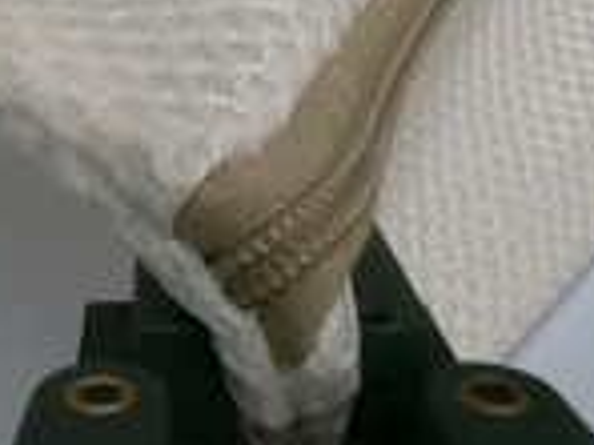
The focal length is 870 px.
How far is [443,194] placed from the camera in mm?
141

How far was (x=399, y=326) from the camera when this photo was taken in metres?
0.079

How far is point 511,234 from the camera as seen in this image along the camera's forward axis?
5.75 inches

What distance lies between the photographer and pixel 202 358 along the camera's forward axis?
0.255ft

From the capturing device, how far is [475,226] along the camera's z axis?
0.142m

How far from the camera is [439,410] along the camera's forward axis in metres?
0.070

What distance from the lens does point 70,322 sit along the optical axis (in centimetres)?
11.4

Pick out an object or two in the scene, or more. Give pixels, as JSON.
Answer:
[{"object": "tan zipper", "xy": [371, 90]}]
